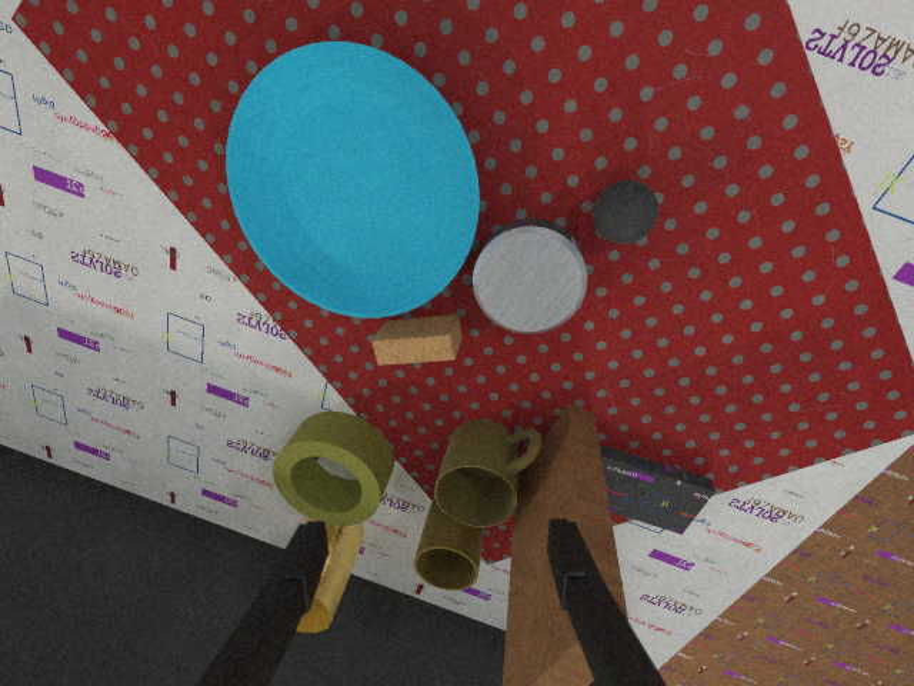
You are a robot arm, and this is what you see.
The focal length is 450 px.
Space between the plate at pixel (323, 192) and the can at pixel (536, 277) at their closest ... 8 mm
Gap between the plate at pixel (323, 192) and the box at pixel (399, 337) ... 13 mm
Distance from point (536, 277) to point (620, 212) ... 72 mm
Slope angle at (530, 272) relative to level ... 0°
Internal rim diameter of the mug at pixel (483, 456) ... 71 mm
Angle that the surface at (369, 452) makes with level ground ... 90°
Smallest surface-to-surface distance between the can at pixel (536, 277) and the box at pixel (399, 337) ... 30 mm
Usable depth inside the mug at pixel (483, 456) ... 59 mm
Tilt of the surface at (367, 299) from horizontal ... 34°
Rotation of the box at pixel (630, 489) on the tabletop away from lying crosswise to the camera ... 14°
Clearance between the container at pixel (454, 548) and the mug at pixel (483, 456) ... 15 mm
